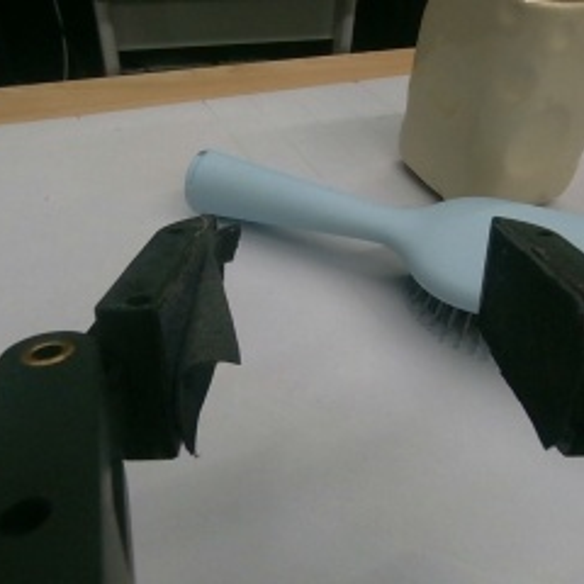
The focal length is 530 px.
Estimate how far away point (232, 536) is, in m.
0.154
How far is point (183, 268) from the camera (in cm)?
9.0
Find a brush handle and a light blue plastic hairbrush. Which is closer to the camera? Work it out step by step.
Brush handle: pixel (242, 191), depth ≈ 24.0 cm
Light blue plastic hairbrush: pixel (434, 234), depth ≈ 21.3 cm
Compare the depths: 21.3 < 24.0
Closer: light blue plastic hairbrush
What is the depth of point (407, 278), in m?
0.245
